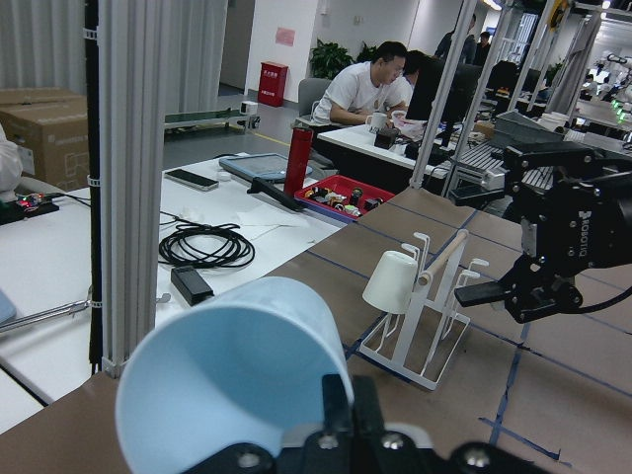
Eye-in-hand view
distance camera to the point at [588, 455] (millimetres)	637
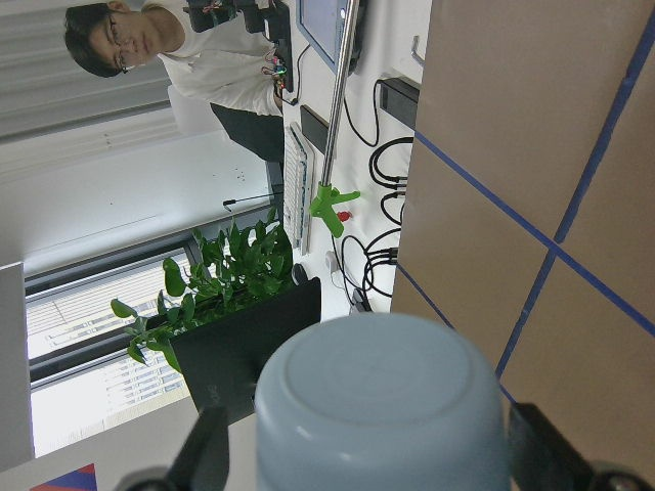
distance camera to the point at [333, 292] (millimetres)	1366
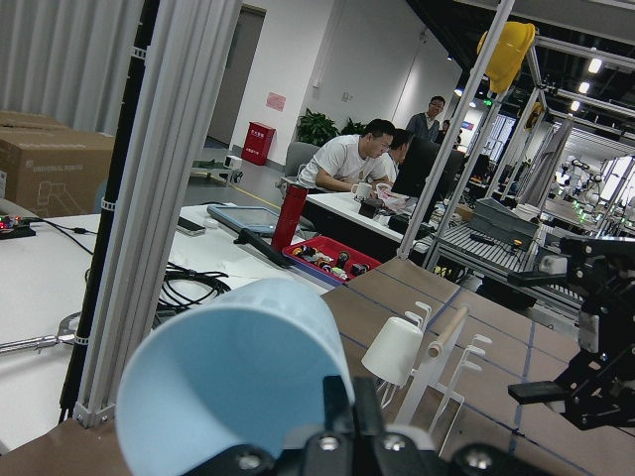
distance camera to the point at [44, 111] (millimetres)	3314
